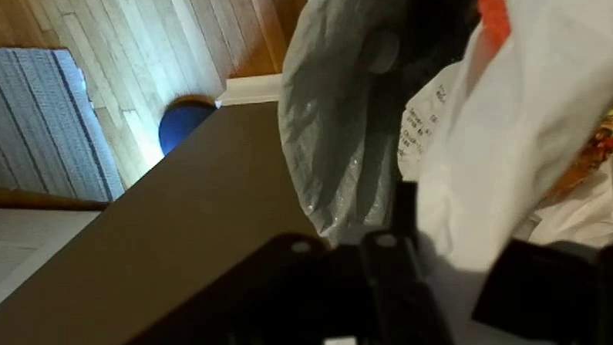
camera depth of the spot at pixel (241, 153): 4 feet
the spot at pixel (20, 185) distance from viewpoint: 8 feet
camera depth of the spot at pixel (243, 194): 4 feet
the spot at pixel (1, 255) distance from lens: 7 feet
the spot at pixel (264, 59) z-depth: 5 feet
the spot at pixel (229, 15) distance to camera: 5 feet
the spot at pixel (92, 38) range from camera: 6 feet
